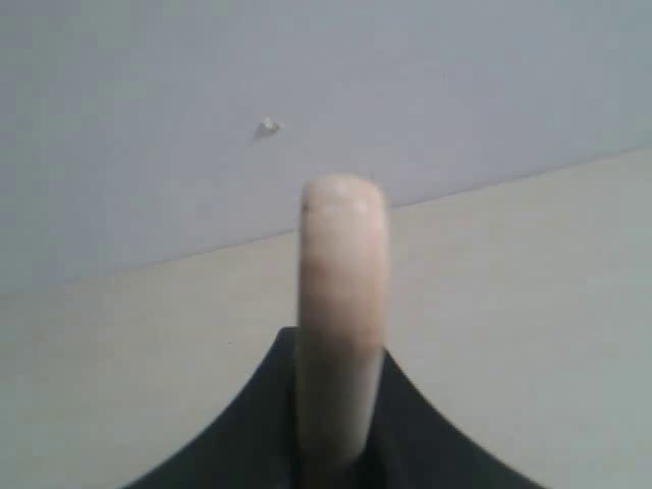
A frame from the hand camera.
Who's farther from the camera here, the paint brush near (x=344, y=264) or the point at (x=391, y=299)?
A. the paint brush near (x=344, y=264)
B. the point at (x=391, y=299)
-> B
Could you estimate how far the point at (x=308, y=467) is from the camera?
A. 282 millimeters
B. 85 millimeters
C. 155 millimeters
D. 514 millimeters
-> B
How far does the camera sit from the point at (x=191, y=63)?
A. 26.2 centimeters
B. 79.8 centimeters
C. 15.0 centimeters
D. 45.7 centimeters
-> D
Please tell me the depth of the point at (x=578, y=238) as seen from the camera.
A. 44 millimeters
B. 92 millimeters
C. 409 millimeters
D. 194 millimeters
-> C
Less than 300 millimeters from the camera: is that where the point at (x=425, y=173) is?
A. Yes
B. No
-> B
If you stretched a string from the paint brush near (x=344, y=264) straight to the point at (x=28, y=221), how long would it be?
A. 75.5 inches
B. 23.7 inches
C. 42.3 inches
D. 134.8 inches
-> B
